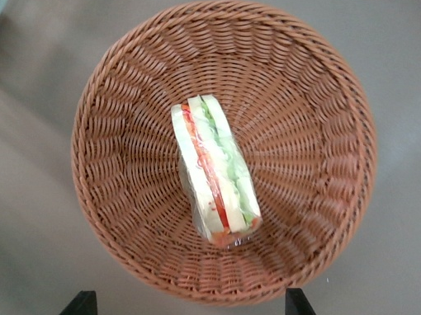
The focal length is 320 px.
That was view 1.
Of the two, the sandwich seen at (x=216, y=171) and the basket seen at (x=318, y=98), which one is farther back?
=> The basket
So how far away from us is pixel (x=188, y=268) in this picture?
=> 0.344 m
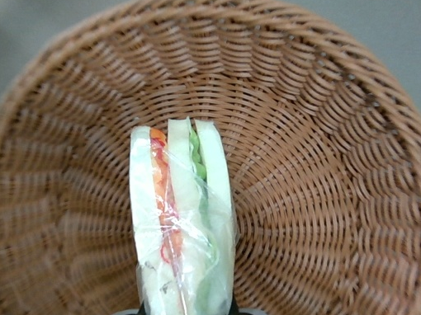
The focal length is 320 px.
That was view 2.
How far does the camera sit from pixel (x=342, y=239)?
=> 0.225 m
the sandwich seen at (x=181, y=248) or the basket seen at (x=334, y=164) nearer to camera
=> The sandwich
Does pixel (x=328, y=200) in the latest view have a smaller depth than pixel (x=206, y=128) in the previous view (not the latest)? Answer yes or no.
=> Yes
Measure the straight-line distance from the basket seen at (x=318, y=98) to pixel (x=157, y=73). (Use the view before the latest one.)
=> 0.168 m
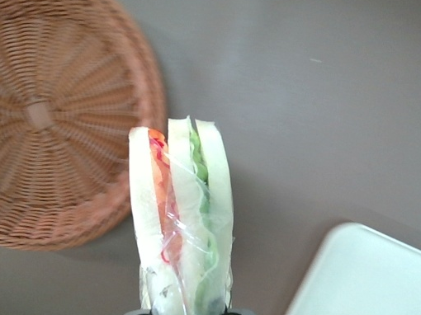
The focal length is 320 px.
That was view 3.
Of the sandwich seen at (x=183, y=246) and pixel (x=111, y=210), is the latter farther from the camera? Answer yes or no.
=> Yes
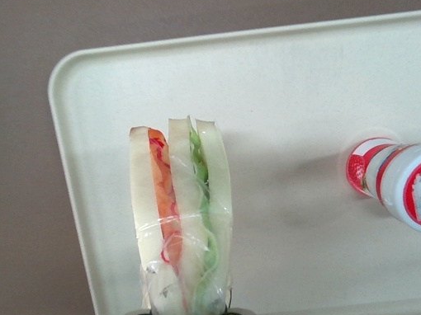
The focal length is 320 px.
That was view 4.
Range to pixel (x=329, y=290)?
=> 0.287 m
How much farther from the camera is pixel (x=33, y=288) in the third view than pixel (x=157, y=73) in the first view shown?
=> 0.057 m
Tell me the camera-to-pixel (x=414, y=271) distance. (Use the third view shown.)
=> 0.374 m
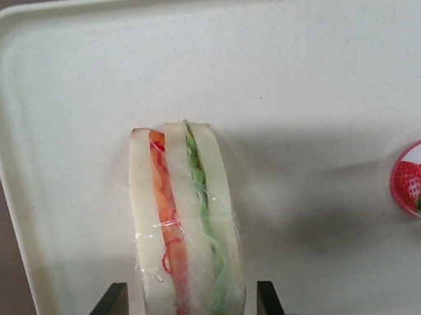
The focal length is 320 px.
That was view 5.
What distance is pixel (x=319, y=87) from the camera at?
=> 0.183 m
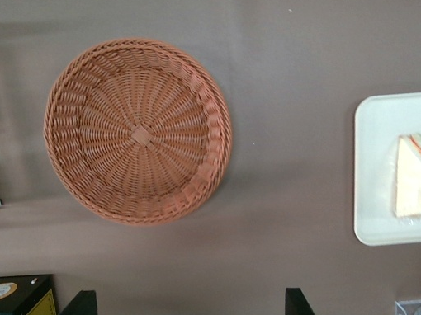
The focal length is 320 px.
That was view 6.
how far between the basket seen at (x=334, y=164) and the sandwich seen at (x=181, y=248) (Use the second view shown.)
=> 0.143 m
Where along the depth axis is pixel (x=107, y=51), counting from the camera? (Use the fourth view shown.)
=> 0.251 m
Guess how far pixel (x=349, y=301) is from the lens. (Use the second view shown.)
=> 0.218 m
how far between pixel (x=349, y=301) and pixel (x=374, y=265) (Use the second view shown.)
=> 0.032 m
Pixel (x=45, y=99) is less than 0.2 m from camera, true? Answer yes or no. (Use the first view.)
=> No
